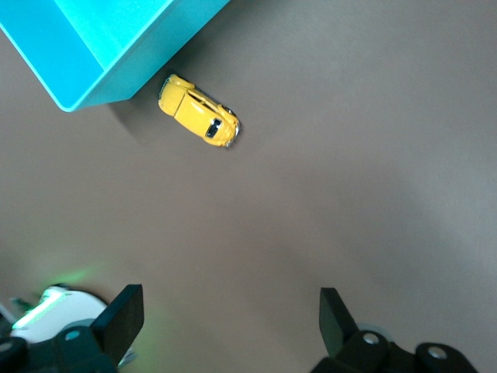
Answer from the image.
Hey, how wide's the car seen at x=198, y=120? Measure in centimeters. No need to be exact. 5 cm
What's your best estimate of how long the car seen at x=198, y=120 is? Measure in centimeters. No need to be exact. 11 cm
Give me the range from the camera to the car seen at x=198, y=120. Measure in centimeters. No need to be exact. 35 cm
